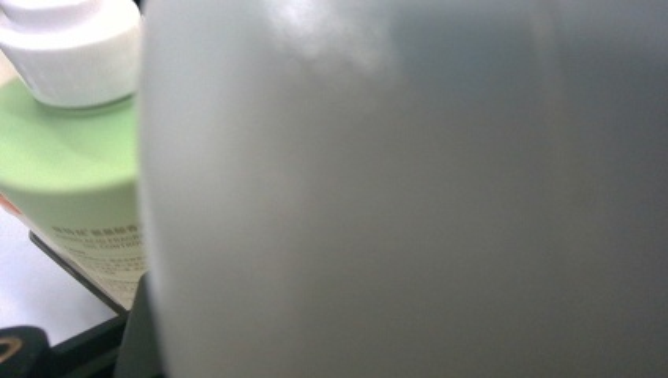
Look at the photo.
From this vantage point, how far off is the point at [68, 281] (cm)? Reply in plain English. The camera is separated from the point at [68, 281] by 26.0 centimetres.
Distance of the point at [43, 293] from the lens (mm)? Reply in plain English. The distance between the lens and the point at [43, 293] is 254 millimetres.
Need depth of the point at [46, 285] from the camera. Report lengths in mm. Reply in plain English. Measured from the camera, the point at [46, 285] is 258 millimetres away.
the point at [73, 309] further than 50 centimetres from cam no
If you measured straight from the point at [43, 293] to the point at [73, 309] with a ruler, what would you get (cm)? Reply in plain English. Measured in 3D, the distance from the point at [43, 293] to the point at [73, 309] is 2.9 centimetres.
